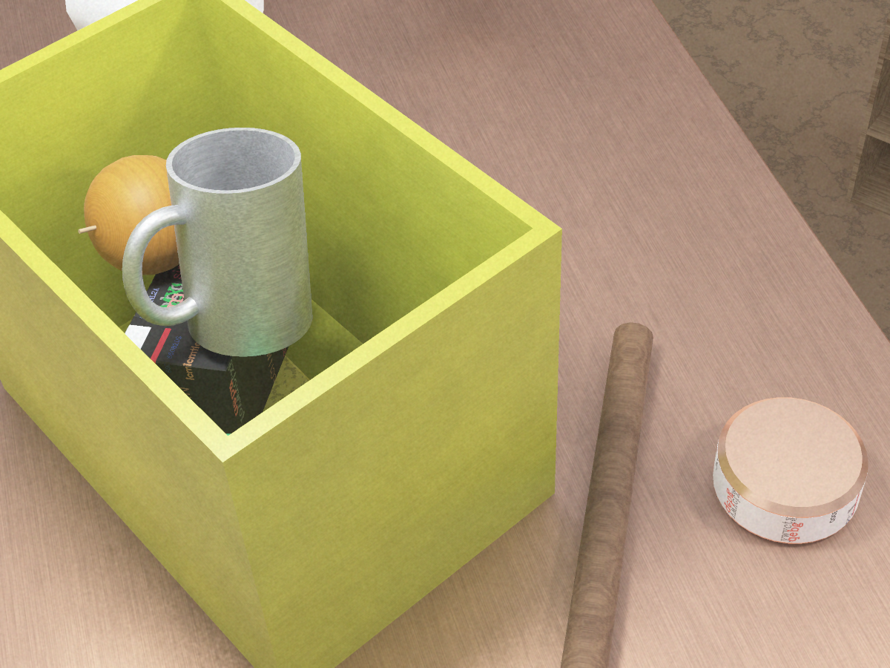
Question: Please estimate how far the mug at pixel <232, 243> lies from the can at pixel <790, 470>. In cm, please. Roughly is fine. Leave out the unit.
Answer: 34

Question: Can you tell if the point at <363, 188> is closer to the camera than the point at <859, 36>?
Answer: yes

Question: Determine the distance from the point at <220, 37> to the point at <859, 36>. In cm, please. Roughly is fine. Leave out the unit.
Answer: 181

